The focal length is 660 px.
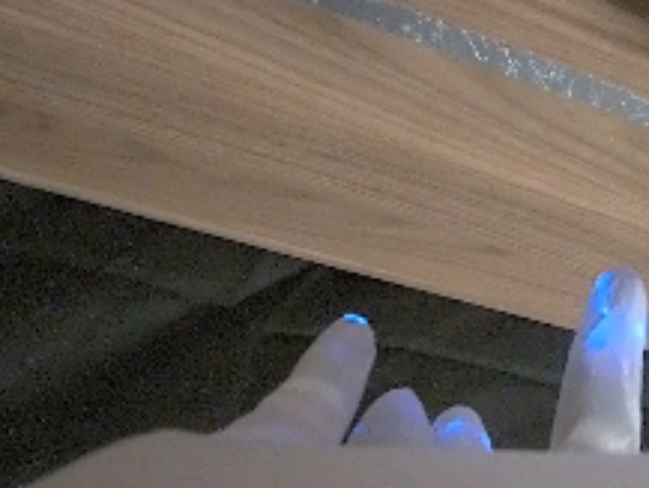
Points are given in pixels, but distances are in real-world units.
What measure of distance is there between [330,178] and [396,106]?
89 mm

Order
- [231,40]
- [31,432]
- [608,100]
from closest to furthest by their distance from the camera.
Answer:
[608,100], [231,40], [31,432]

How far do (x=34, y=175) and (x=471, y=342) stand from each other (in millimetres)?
334

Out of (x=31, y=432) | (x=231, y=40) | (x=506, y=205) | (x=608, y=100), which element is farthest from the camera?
(x=31, y=432)

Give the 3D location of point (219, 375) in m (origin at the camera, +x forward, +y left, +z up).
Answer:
(0.556, 0.075, -0.096)

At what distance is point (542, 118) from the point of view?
390 millimetres

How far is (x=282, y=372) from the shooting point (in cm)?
55.2

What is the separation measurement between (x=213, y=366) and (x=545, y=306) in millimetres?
272

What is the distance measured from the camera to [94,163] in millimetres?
544

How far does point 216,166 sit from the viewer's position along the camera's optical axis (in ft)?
1.68

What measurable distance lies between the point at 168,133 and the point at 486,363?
0.28 metres

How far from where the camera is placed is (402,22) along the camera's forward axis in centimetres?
36.9

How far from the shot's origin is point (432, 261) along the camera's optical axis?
1.786 ft

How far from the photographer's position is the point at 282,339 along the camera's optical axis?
1.844 feet

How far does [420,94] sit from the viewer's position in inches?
15.98

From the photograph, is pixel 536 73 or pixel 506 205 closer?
pixel 536 73

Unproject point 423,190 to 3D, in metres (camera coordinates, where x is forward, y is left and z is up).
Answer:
(0.475, -0.069, 0.034)

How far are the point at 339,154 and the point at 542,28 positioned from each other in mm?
165

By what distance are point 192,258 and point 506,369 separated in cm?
26.4

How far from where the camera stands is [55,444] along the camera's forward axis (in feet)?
1.77

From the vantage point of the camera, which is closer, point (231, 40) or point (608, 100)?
point (608, 100)

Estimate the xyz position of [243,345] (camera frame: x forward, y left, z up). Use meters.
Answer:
(0.562, 0.058, -0.076)
